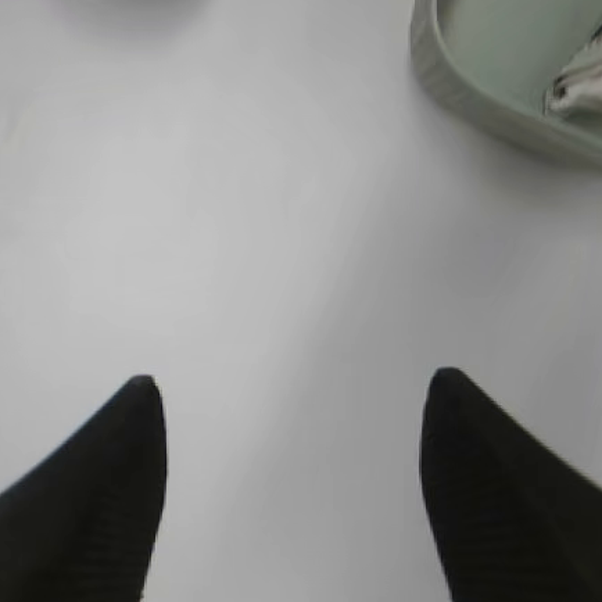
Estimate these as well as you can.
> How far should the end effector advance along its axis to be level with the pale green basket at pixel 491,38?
0.230 metres ahead.
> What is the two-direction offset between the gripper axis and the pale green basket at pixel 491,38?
Move 0.093 metres right and 0.046 metres up.
